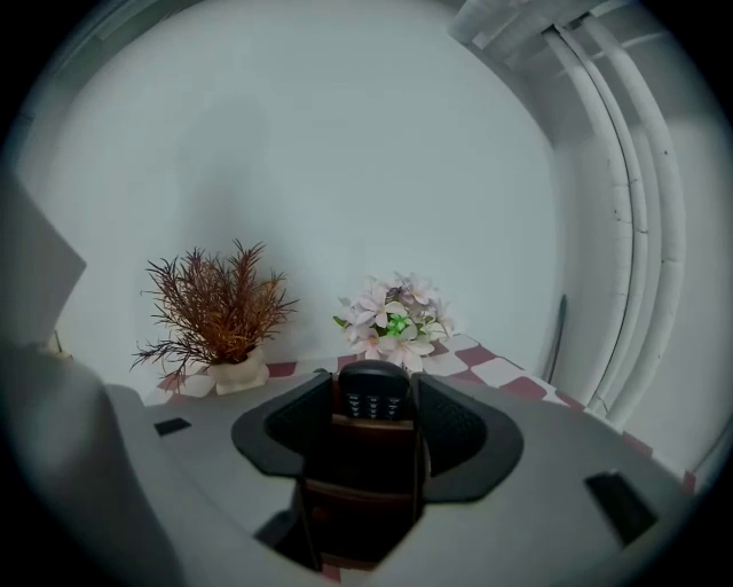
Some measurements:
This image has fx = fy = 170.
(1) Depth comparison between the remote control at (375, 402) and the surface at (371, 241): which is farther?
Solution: The surface at (371, 241)
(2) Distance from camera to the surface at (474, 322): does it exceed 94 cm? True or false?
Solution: False
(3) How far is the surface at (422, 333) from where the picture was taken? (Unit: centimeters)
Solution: 22.4 cm
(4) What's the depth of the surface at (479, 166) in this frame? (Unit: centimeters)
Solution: 38.1 cm
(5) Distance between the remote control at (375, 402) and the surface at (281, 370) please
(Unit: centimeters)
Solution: 33.4 cm
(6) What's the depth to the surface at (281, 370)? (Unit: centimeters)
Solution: 33.7 cm
